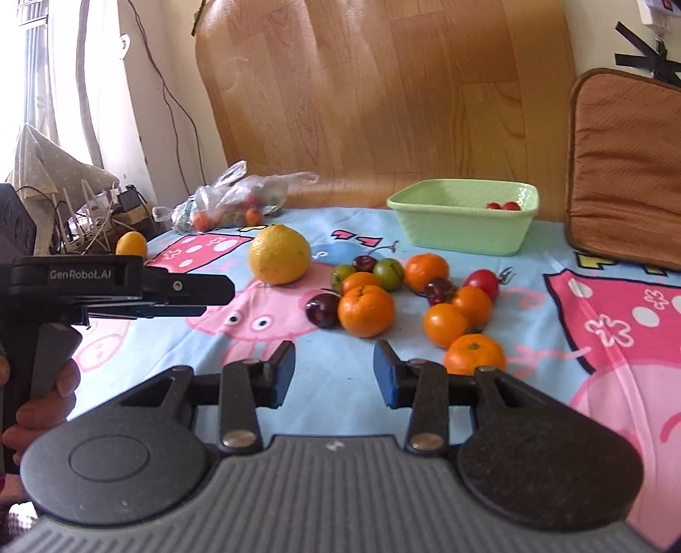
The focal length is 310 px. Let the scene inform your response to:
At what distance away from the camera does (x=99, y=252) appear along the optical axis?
2.099 ft

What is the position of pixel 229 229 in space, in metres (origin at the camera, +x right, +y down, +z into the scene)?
(-0.188, -0.080, 0.560)

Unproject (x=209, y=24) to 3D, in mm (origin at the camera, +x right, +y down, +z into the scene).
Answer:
(-284, -578, 526)

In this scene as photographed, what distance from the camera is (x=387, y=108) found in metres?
0.456

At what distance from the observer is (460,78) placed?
1.196 ft

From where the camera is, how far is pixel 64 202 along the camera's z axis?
584 millimetres

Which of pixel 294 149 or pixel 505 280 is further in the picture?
pixel 294 149

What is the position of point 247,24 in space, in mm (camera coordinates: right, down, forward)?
(-175, -513, 487)

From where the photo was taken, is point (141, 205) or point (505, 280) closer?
point (505, 280)

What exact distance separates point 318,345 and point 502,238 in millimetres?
207

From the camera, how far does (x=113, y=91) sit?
63.3 centimetres

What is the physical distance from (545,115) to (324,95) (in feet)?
1.221

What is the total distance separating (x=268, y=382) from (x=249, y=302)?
0.221m

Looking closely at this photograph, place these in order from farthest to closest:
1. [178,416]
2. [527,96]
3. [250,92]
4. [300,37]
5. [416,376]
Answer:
[250,92]
[300,37]
[527,96]
[416,376]
[178,416]

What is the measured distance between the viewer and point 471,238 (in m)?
0.303

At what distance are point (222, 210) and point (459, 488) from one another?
57.9 centimetres

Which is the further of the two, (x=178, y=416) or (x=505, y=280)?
(x=505, y=280)

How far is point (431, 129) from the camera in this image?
443 millimetres

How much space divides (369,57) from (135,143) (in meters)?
0.643

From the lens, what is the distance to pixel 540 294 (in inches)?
8.76

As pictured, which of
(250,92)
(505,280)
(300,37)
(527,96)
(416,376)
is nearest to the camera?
(416,376)

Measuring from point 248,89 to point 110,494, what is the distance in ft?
2.347

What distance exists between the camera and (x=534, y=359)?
0.550ft
